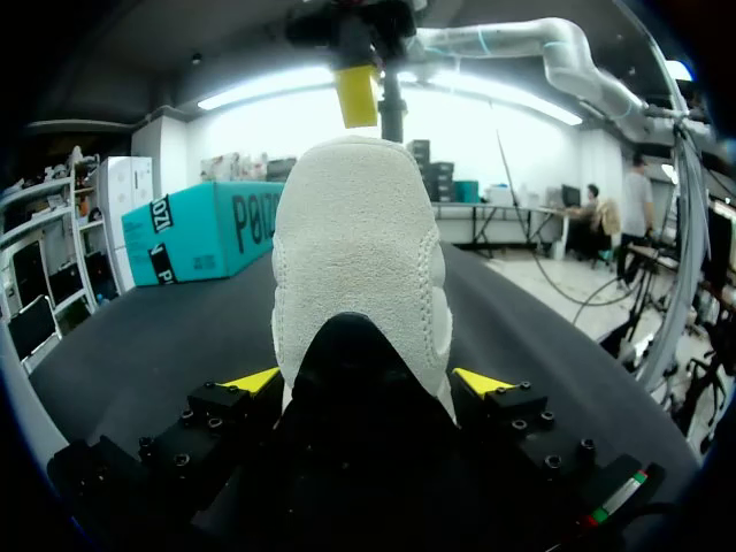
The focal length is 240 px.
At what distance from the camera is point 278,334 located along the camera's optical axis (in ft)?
0.26

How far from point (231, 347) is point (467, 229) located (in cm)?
352.0

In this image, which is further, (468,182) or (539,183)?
(539,183)

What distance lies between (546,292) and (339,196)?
2.57 meters

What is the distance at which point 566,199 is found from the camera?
2.88 meters

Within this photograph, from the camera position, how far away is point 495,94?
2404mm

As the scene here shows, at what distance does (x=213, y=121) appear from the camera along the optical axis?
2.44 metres

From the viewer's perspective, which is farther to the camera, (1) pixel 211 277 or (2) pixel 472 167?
(2) pixel 472 167

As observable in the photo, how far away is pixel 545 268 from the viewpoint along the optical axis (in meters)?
2.50

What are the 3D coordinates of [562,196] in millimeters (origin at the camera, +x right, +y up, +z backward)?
(3234, 1433, -2905)

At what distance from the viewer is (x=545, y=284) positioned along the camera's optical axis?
2096mm

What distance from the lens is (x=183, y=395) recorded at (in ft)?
0.38

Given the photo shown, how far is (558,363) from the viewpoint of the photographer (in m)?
0.12

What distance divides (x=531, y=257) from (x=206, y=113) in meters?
5.27

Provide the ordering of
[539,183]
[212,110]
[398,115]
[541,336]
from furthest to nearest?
[539,183], [212,110], [398,115], [541,336]

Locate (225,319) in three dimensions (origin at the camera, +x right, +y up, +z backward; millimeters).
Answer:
(-149, -39, -220)

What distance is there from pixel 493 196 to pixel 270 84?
10.579ft

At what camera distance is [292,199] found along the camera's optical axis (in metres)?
0.08

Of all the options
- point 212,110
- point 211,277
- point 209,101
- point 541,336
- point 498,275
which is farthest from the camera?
point 212,110

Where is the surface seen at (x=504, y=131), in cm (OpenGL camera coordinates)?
(196.7, 218.6, -263.2)

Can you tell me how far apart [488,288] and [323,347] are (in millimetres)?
239

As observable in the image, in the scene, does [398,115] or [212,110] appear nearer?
[398,115]

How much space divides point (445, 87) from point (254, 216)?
3.44m
